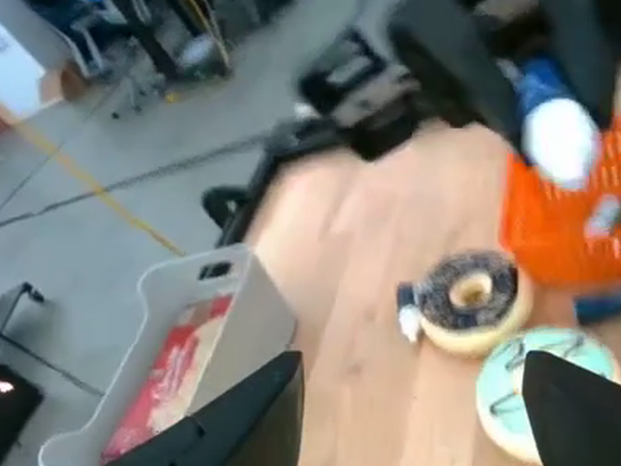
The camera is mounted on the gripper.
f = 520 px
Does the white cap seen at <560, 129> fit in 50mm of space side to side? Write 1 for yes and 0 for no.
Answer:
1
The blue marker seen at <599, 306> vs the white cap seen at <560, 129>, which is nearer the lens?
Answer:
The white cap, it seems.
